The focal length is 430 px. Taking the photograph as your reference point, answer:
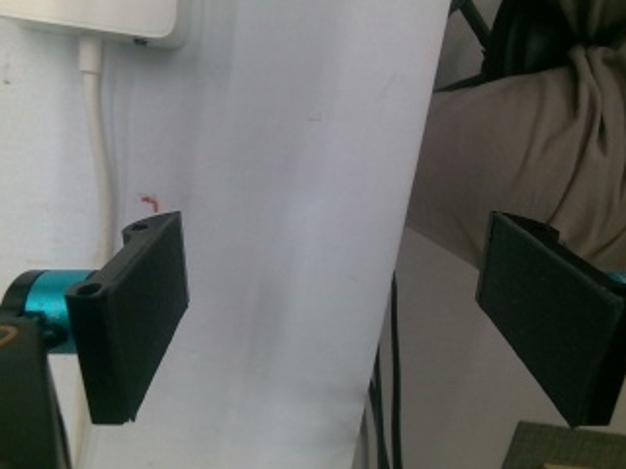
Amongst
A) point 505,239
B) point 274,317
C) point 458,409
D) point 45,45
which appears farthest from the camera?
point 458,409

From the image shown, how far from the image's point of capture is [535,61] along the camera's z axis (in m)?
0.47

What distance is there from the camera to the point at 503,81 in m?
0.42

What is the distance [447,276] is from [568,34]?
64.3 centimetres

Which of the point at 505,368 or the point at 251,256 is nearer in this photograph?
the point at 251,256

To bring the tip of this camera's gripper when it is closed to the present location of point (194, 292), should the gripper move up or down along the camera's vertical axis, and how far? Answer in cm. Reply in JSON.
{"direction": "down", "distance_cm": 2.7}

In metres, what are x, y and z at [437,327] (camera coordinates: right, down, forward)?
(0.301, 0.226, 1.046)

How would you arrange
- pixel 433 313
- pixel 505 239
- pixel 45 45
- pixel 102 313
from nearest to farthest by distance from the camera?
pixel 102 313
pixel 505 239
pixel 45 45
pixel 433 313

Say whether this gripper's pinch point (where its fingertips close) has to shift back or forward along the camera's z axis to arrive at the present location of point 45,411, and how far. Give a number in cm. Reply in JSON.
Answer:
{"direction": "back", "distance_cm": 6.4}

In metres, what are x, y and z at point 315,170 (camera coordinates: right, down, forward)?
(0.001, -0.036, 0.240)

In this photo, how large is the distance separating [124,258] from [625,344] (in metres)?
0.09

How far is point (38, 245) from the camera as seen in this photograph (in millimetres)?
236

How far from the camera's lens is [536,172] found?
0.37 meters

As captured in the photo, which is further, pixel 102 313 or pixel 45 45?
pixel 45 45

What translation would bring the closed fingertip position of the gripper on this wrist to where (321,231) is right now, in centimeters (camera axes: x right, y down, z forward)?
(0.0, -0.9, 13.6)

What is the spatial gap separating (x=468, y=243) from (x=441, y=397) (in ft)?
2.63

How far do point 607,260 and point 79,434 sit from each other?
46.3 cm

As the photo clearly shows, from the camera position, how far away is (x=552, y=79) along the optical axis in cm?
40.8

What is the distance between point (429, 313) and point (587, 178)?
2.325 feet

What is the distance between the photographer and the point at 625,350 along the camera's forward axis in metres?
0.07

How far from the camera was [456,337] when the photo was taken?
1.06 meters

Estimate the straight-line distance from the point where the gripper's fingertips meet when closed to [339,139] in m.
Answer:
0.14

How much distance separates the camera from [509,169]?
1.248 ft

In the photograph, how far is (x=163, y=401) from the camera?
0.888 feet

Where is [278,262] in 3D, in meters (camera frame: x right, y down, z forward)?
(-0.021, 0.017, 0.252)

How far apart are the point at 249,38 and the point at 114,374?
0.627 ft

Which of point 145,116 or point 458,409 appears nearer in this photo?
point 145,116
